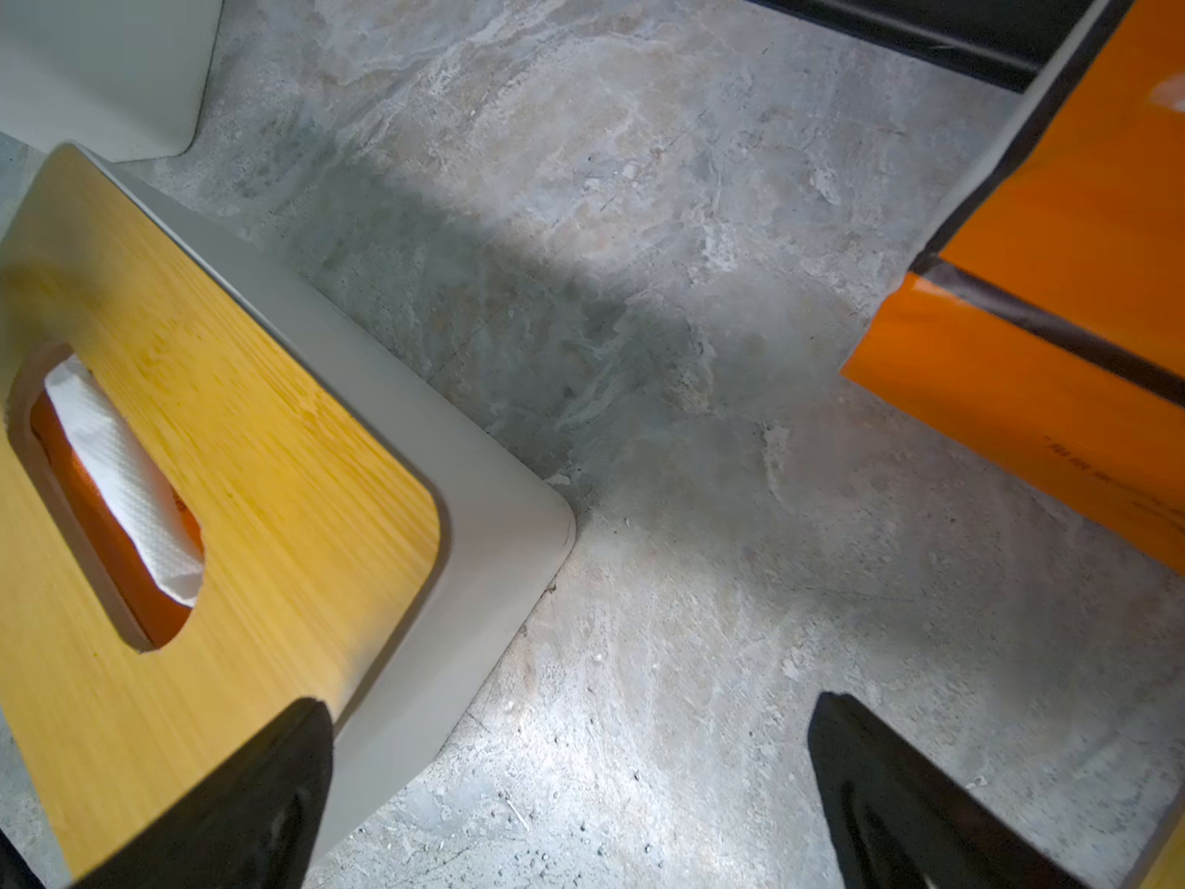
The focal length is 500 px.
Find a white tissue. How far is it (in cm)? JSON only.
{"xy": [138, 495], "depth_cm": 14.0}
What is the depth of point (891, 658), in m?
0.15
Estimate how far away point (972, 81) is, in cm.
16.1
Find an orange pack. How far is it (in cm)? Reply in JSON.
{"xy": [1066, 335], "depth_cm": 8.7}
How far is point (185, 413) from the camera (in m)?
0.14
